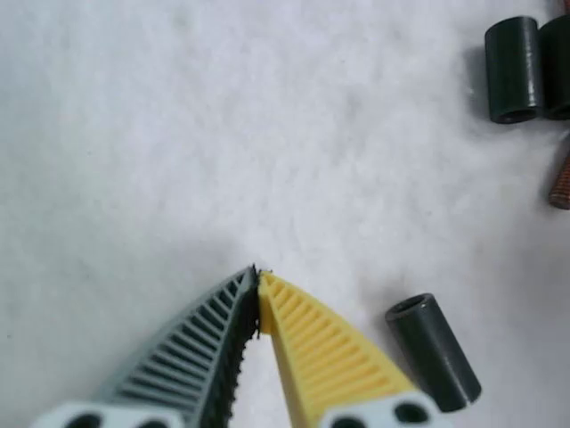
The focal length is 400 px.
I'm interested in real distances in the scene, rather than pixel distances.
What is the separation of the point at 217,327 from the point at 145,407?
3.0 cm

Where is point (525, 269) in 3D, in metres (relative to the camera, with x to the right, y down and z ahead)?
(0.087, 0.020, 0.147)

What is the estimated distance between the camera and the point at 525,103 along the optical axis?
14.1 centimetres

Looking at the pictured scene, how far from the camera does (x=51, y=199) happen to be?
144 millimetres

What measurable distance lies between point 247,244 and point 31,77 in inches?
4.01

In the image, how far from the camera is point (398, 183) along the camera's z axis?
150mm

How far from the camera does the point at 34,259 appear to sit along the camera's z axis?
5.54 inches

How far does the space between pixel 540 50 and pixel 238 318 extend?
142 mm

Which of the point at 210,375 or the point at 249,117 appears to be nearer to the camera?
the point at 210,375

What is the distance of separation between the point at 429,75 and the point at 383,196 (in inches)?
2.03

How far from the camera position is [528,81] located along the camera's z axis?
0.465ft

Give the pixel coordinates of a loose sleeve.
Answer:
(434, 352)

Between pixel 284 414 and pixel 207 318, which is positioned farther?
pixel 284 414

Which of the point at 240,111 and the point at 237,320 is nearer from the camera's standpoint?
the point at 237,320

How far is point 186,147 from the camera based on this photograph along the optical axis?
0.487 feet

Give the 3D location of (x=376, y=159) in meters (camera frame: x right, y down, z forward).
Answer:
(0.034, -0.021, 0.151)

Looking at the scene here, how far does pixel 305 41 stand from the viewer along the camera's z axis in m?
0.156

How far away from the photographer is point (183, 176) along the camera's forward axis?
14.7 cm
